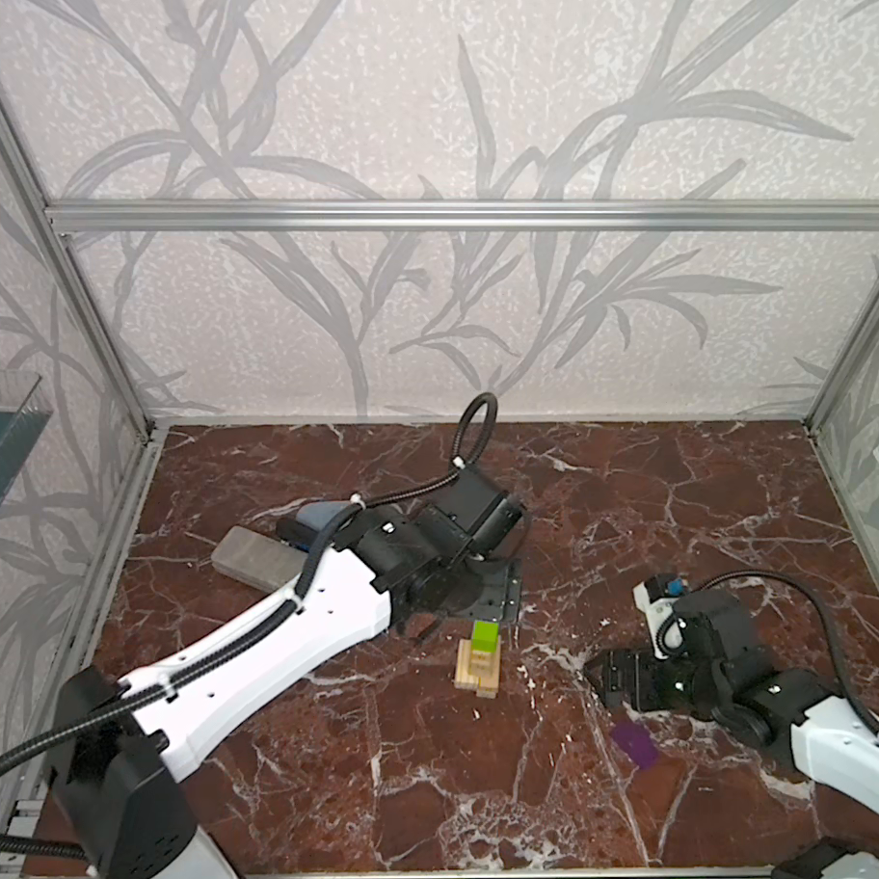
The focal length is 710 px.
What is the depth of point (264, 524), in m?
1.104
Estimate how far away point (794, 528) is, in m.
1.101
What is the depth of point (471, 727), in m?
0.901
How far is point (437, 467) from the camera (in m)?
1.181
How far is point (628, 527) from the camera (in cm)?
110.0
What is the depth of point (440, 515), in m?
0.594
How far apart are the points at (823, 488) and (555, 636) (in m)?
0.538
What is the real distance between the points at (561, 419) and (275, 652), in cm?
87.8
